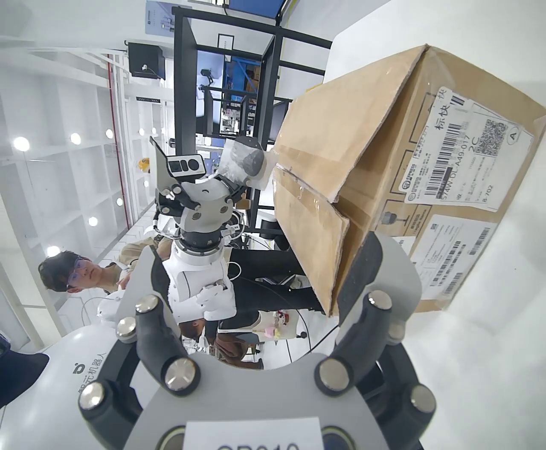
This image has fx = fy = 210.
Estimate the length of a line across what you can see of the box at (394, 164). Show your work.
Actual span: about 23.6 cm
Endpoints: (321, 303), (453, 55)
Span in pixels = sqrt((453 - 321)^2 + (303 - 55)^2) = 281 px
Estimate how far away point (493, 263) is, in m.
0.20
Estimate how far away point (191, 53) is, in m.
0.77
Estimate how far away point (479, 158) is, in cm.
16.4
